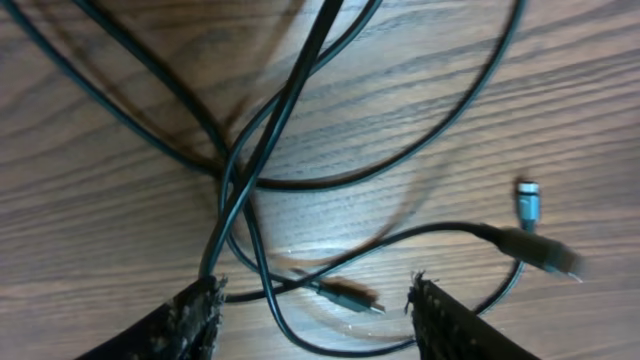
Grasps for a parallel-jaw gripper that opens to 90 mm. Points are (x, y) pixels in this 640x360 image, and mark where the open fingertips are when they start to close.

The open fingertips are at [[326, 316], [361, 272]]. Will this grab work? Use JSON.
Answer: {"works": true}

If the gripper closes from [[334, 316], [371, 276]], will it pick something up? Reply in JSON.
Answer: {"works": true}

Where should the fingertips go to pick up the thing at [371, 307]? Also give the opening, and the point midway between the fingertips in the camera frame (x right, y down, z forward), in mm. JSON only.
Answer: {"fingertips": [[329, 310], [354, 278]], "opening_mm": 33, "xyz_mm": [13, 75, 215]}

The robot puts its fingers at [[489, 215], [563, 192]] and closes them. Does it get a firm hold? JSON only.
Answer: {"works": true}

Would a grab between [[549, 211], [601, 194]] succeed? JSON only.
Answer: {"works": false, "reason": "misses"}

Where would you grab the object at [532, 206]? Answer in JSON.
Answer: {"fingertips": [[500, 213], [552, 195]]}

